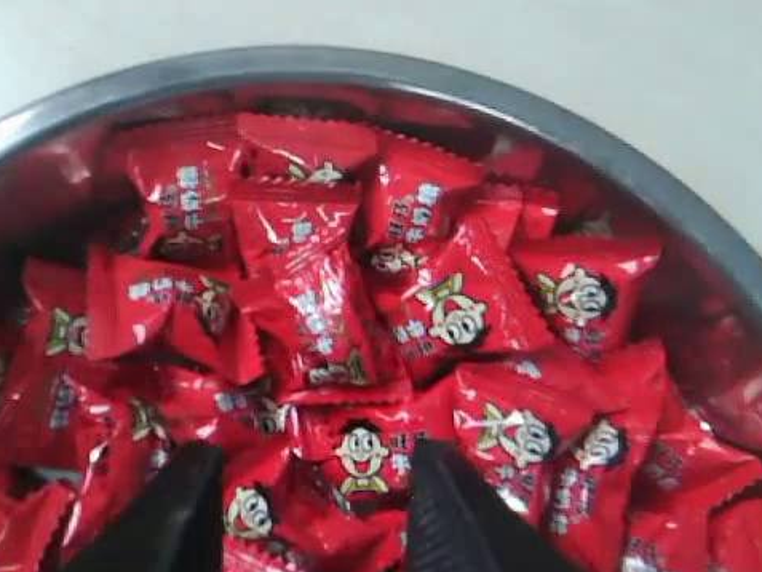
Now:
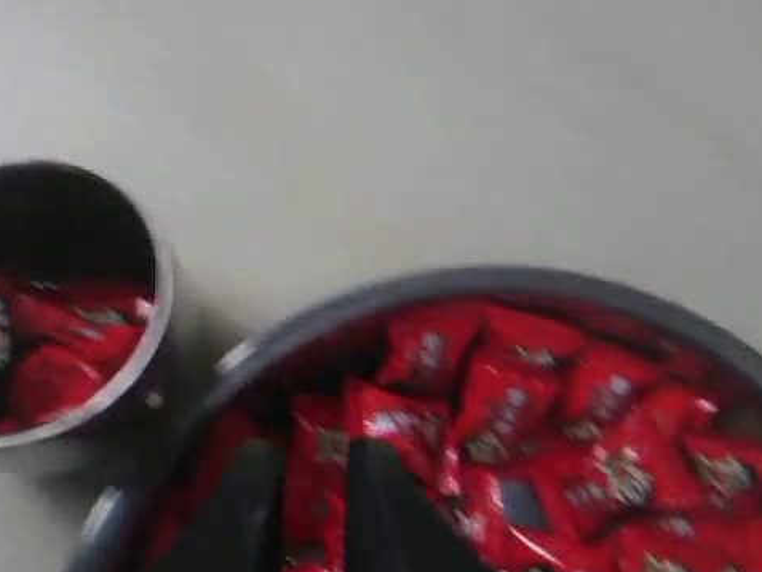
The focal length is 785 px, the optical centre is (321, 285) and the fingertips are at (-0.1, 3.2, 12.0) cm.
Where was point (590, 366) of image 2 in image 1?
[392, 177]
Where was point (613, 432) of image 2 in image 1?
[432, 257]
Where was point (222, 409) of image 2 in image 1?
out of view
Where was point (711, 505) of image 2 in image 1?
[563, 339]
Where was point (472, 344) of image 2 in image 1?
[236, 174]
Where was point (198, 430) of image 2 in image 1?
out of view
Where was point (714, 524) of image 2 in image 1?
[570, 362]
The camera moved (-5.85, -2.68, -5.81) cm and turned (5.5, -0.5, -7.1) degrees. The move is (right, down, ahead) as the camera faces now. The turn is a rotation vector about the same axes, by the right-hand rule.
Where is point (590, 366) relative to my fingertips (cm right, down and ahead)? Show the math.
In image 1: (392, 177)
Lens distortion: small
Corrected for the turn = (392, 177) rotated by (-5.5, 0.5, 7.1) degrees = (406, 263)
Parallax in x = 406 − 590 = -184 px
Pixels from centre = 406 − 321 = 85 px
Depth = (focal length × move right − pixels from centre × move ahead) ÷ parallax = (785 × (-5.85) − 85 × (-5.81)) ÷ (-184) = (-4592.25 − (-493.85)) ÷ (-184) = -4098.4 ÷ (-184) = 22.3 cm
Right of the camera = (x − centre x) × depth ÷ focal length = (590 − 321) × 22.3 ÷ 785 = 7.6 cm
Down from the camera = (y − centre y) × depth ÷ focal length = (366 − 285) × 22.3 ÷ 785 = 2.3 cm
From the fingertips = (right, down, depth) − fingertips = (7.6, 2.3, 22.3) − (-0.1, 3.2, 12.0) = (7.7, -0.9, 10.3) cm
Between the fingers? no
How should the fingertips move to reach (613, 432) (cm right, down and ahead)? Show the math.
In image 1: (432, 257)
Lens distortion: small
Corrected for the turn = (432, 257) rotated by (-5.5, 0.5, 7.1) degrees = (437, 347)
Parallax in x = 437 − 613 = -176 px
Pixels from centre = 437 − 321 = 116 px
Depth = (focal length × move right − pixels from centre × move ahead) ÷ parallax = (785 × (-5.85) − 116 × (-5.81)) ÷ (-176) = (-4592.25 − (-673.96)) ÷ (-176) = -3918.29 ÷ (-176) = 22.3 cm
Right of the camera = (x − centre x) × depth ÷ focal length = (613 − 321) × 22.3 ÷ 785 = 8.3 cm
Down from the camera = (y − centre y) × depth ÷ focal length = (432 − 285) × 22.3 ÷ 785 = 4.2 cm
From the fingertips = (right, down, depth) − fingertips = (8.3, 4.2, 22.3) − (-0.1, 3.2, 12.0) = (8.4, 1.0, 10.3) cm
Between the fingers? no
